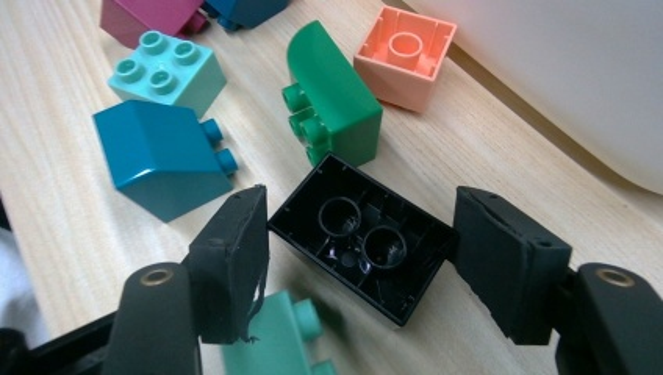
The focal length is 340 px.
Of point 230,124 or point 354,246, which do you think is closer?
point 354,246

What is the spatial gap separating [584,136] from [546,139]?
17 millimetres

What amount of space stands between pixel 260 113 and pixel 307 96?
1.65 inches

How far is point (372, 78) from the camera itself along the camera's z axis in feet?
0.436

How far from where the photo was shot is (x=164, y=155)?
108mm

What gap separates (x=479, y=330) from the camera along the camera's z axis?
0.354ft

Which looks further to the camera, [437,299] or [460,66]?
[460,66]

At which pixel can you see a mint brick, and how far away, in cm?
(168, 74), 13.0 cm

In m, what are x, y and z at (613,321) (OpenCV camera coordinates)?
(0.042, 0.020, 0.050)

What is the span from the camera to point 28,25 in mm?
176

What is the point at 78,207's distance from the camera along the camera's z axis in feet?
0.431

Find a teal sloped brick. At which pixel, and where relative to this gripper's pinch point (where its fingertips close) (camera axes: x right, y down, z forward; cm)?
(160, 161), offset (-6.2, -1.4, -0.8)

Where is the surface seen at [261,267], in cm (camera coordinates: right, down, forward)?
(-1.7, 2.0, 8.4)

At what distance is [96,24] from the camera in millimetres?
175

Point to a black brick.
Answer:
[363,241]

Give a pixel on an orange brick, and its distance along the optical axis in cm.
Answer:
[405,58], 13.0 cm

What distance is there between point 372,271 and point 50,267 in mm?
117

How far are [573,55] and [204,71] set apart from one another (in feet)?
0.435

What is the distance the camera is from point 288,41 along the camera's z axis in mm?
165

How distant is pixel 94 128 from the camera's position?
14.7 centimetres

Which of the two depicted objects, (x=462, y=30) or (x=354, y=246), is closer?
(x=354, y=246)

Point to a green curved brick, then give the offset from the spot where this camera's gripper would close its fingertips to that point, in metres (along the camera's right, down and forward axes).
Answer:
[336,94], offset (-0.007, -0.037, -0.001)
